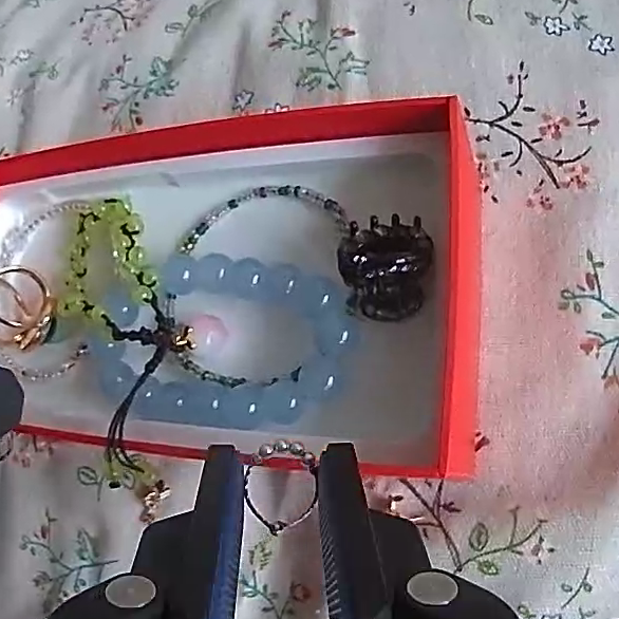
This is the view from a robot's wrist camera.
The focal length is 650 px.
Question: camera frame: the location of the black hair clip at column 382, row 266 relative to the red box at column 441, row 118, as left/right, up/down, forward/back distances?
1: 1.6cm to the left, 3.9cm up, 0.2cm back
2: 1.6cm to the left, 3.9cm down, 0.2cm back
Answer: 2: 1.6cm to the left, 3.9cm down, 0.2cm back

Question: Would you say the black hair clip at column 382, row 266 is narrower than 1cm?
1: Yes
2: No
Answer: 2: No

